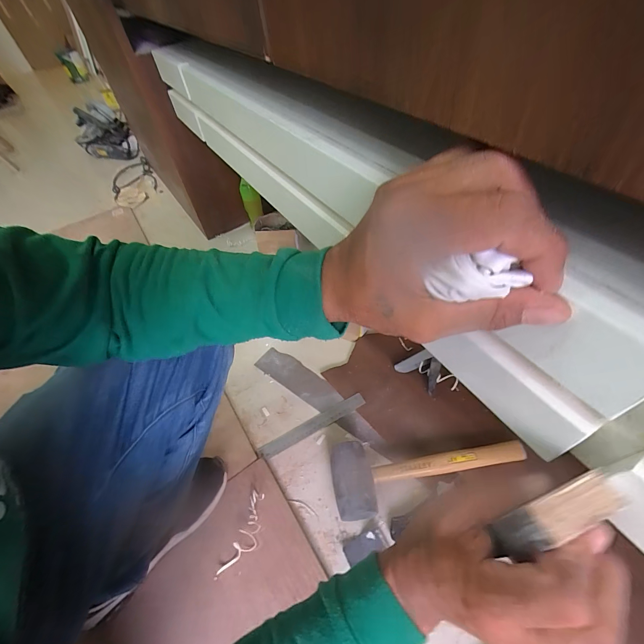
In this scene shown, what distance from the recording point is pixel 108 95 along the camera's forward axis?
2060mm

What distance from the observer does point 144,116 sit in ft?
3.013

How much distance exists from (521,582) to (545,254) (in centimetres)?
17.4

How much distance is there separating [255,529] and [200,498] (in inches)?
4.31

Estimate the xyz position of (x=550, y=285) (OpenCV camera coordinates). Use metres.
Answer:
(0.108, -0.017, 0.151)

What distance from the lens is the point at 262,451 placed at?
629mm

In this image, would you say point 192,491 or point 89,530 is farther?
point 192,491

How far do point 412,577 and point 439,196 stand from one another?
9.85 inches

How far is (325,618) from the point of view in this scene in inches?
9.59

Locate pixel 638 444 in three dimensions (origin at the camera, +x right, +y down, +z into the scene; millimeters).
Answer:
(175, 68, 177)

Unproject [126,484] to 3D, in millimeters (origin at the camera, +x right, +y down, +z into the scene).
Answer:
(-212, 176, 347)

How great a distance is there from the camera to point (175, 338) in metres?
0.284

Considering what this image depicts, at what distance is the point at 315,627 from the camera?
243mm

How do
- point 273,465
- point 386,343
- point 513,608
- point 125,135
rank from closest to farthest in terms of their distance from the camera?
point 513,608 → point 273,465 → point 386,343 → point 125,135

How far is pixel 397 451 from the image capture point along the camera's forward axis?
61.0cm

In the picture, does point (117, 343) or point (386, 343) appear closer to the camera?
point (117, 343)

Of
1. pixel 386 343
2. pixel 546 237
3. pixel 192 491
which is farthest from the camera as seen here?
pixel 386 343

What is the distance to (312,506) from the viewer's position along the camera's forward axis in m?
0.565

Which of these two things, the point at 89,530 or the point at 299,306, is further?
the point at 89,530

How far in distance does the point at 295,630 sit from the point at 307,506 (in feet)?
1.066

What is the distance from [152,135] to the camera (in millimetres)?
966

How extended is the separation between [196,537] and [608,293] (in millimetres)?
631

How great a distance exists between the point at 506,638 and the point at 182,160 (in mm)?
1100
